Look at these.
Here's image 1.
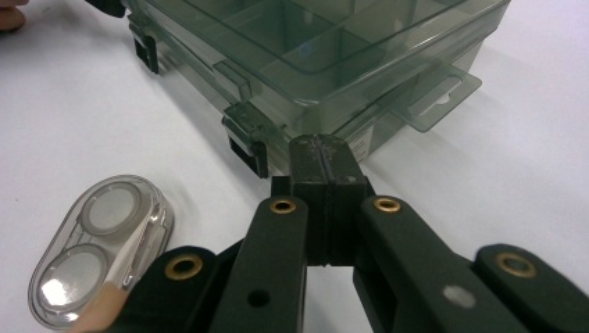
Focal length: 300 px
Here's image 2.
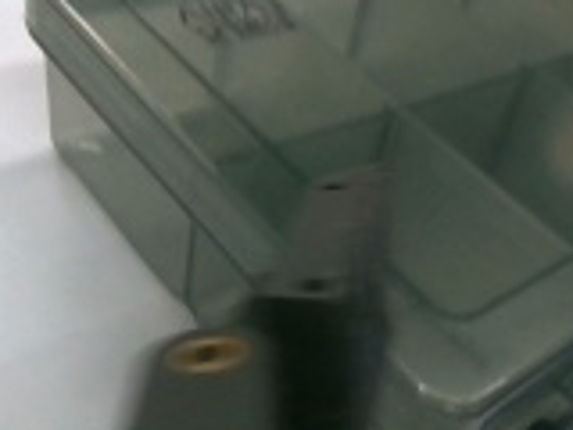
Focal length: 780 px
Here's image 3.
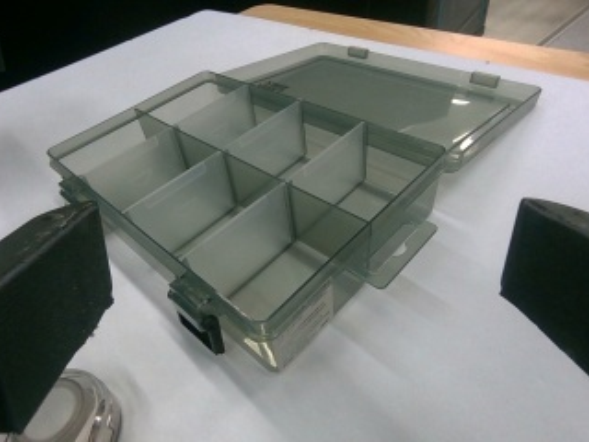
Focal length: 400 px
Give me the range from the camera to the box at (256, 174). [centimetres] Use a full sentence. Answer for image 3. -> From the look of it, the box at (256, 174) is 20.5 cm from the camera.
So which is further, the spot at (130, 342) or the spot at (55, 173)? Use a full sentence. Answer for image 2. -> Given the spot at (130, 342) and the spot at (55, 173), the farther one from the lens is the spot at (55, 173).
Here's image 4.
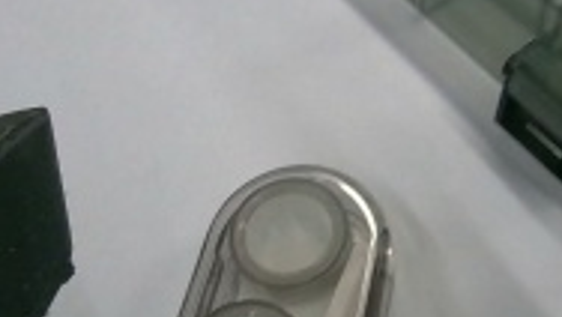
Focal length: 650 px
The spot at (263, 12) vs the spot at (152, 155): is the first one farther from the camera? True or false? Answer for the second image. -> True.
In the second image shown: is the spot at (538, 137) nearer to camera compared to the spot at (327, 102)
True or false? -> False.
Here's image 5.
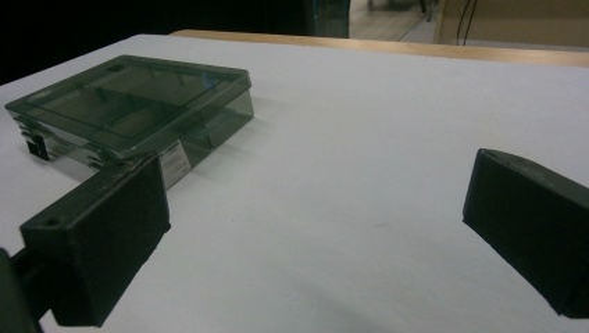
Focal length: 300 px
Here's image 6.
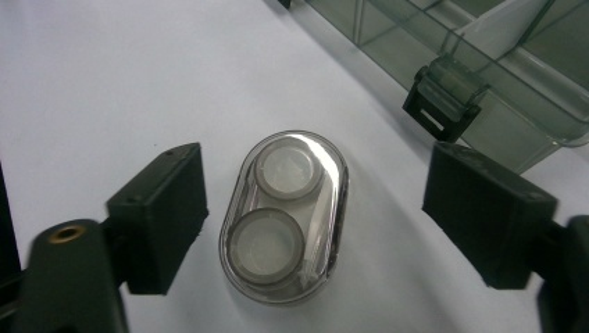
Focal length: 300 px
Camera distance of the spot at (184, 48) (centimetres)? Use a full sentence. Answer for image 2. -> The spot at (184, 48) has a depth from the camera of 16.7 cm.
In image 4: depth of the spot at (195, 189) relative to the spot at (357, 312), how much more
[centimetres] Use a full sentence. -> The difference in camera distance, the spot at (195, 189) minus the spot at (357, 312), is 4.2 cm.
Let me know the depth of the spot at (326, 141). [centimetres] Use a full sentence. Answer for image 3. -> Relative to the camera, the spot at (326, 141) sits at a depth of 25.6 cm.
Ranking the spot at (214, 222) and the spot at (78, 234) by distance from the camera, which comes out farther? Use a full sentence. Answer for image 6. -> Between the spot at (78, 234) and the spot at (214, 222), the one that lies farther from the camera is the spot at (214, 222).
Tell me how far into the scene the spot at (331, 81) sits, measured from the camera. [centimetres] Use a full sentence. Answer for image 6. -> Along the camera's viewing axis, the spot at (331, 81) is 15.1 cm out.
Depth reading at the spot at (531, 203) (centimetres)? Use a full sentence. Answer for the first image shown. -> In camera coordinates, the spot at (531, 203) has a depth of 13.3 cm.
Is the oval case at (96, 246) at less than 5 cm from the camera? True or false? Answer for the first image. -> False.
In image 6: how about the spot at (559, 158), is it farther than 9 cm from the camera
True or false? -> True.
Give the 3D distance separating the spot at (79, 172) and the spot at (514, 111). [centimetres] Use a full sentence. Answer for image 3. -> The spot at (79, 172) and the spot at (514, 111) are 28.4 cm apart.
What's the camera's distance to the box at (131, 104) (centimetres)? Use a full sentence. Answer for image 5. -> Looking through the camera, the box at (131, 104) is about 26.1 cm away.
